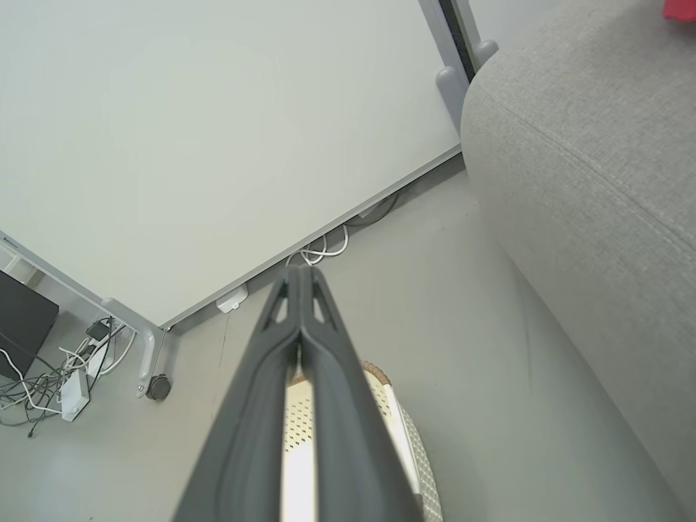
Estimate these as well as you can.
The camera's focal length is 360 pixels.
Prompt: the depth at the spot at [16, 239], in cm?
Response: 71.2 centimeters.

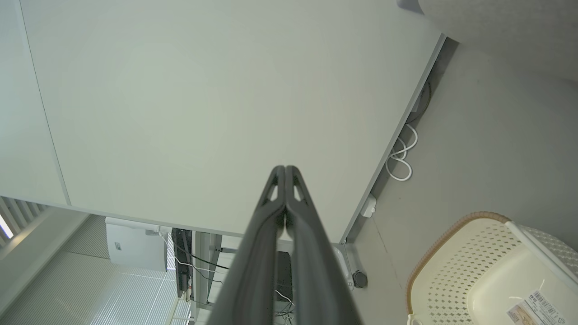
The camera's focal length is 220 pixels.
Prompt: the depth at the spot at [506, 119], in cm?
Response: 47.3 centimeters.

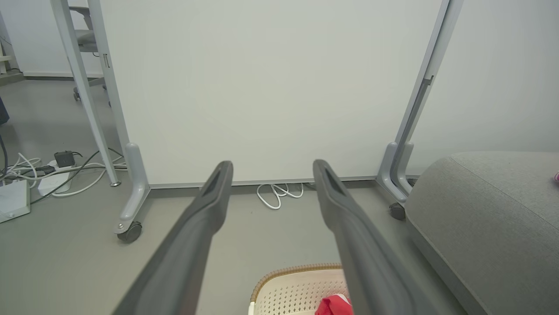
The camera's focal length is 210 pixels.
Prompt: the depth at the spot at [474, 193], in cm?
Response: 47.1 centimeters.

